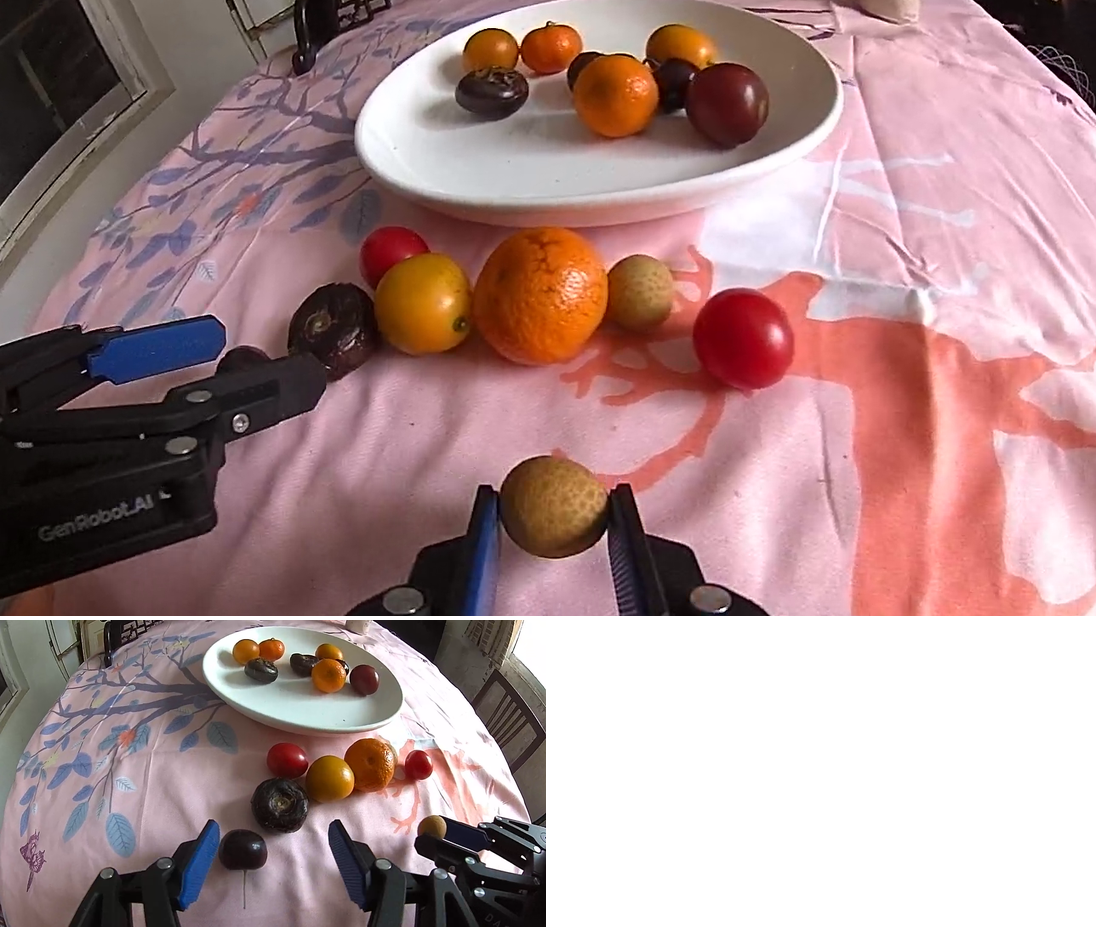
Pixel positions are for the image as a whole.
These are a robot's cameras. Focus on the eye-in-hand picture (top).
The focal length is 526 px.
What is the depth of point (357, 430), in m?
0.177
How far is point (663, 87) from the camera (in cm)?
23.3
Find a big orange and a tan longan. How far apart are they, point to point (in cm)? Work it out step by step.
Big orange: pixel (542, 293), depth ≈ 15.3 cm
Tan longan: pixel (555, 516), depth ≈ 10.9 cm
Difference in the image plane ≈ 5.4 cm
Depth difference = 15.3 - 10.9 = 4.4 cm
Total distance = sqrt(difference in the image plane^2 + depth difference^2) = sqrt(5.4^2 + 4.4^2) = 7.0 cm
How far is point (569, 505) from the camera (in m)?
0.110
